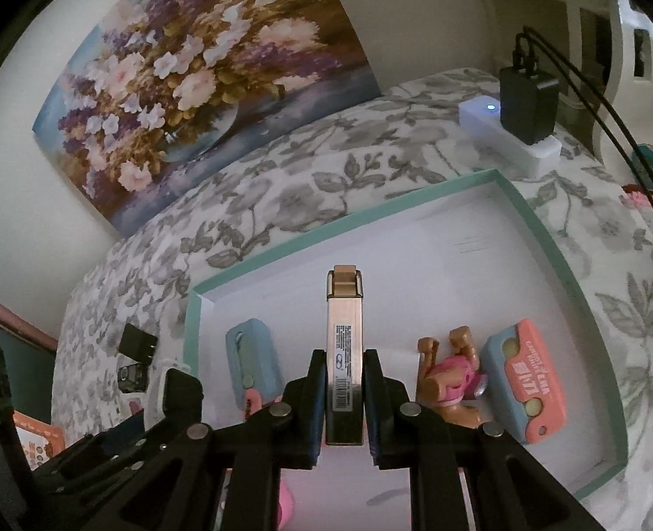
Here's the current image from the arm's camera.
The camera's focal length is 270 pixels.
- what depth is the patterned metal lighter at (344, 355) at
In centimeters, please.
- about 10.6 centimeters
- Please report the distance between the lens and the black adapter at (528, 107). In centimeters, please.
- about 14.2 centimeters
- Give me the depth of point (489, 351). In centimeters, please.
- about 12.3 centimeters
